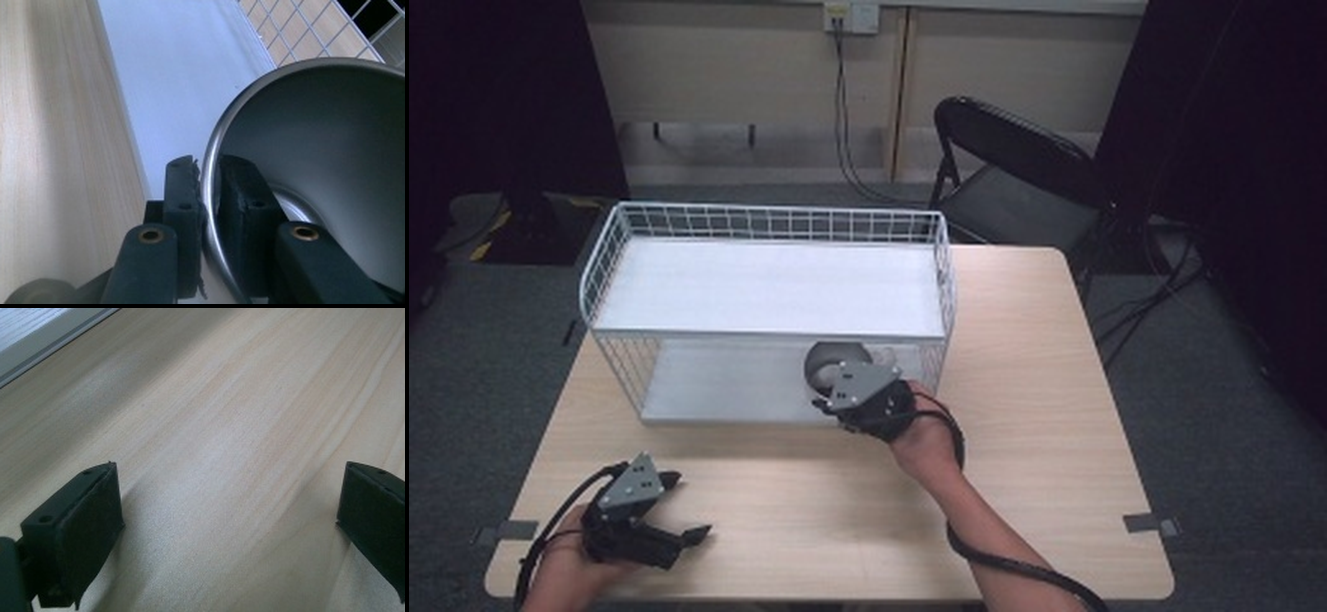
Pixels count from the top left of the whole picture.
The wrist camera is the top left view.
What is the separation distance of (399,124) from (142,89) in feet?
0.495

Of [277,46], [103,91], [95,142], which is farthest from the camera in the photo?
[277,46]

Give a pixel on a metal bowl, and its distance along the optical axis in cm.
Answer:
(373, 181), 16.1 cm

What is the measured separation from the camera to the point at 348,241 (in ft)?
0.566

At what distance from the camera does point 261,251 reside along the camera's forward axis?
7.9 cm

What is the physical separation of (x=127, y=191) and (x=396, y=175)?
0.449ft

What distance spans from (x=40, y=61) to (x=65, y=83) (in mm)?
25

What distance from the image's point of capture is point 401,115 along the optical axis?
0.137 m

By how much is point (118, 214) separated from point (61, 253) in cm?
3.7

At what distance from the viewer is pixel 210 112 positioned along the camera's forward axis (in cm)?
23.8

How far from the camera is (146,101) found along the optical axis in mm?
219

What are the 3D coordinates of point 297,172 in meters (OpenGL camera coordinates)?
(0.050, -0.011, -0.177)

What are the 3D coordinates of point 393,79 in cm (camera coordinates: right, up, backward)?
(7.0, 2.7, -12.7)

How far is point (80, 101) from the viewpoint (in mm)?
214

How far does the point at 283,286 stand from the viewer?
0.231ft

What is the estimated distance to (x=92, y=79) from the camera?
0.229m

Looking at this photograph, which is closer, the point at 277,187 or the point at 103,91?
the point at 277,187

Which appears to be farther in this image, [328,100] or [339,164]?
[339,164]
